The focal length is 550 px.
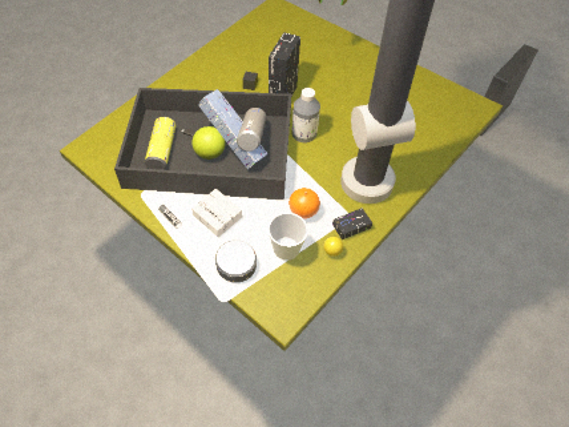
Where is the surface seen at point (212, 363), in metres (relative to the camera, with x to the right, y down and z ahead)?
(-0.261, 0.532, 1.951)

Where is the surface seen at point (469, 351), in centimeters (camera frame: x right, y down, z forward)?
(62.5, 47.3, 203.1)

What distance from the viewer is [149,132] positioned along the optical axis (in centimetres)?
133.5

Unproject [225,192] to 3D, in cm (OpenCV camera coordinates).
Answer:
(-13.5, -4.8, 122.8)

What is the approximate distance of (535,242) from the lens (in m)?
2.285

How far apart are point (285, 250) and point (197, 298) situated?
1059 mm

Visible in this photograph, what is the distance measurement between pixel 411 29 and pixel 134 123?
2.269 feet

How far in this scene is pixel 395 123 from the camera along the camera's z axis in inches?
41.95

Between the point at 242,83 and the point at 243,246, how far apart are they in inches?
19.64

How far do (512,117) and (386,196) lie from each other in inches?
65.69

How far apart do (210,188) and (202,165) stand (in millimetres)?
91

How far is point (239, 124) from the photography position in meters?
1.250

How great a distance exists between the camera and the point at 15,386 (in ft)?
6.106

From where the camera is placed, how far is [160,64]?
279.4cm

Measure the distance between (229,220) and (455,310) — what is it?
4.046 ft

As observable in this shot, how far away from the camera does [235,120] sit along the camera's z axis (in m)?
1.247

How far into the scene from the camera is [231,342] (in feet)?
6.552

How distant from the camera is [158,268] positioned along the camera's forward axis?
2144 mm
